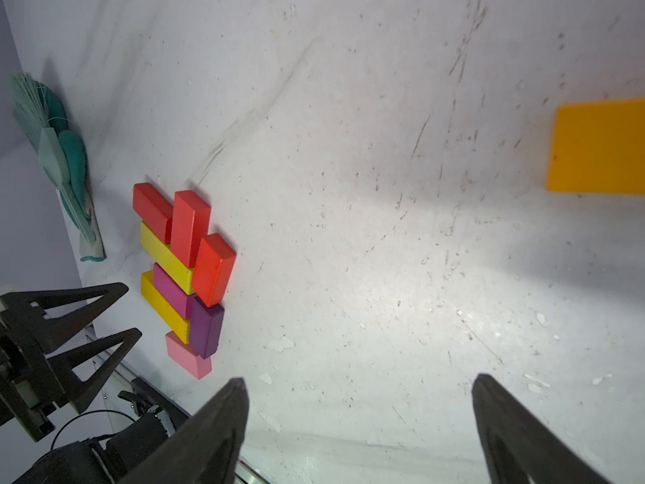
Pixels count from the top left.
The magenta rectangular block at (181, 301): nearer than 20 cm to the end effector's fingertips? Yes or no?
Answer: no
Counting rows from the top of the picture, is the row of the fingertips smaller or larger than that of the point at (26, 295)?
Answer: larger
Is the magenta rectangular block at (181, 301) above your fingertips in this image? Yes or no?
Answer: yes
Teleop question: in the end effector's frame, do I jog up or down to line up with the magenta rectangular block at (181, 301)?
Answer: down
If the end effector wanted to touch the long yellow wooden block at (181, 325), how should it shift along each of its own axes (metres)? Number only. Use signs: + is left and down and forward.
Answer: (+0.187, +0.117, +0.153)
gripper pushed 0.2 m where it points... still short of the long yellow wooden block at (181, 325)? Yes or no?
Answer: no
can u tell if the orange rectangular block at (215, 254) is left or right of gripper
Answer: left
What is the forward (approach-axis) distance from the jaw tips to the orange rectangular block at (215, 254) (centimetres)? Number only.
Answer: 13.2
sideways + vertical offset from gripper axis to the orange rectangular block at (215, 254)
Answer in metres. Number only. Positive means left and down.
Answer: (+0.119, +0.025)
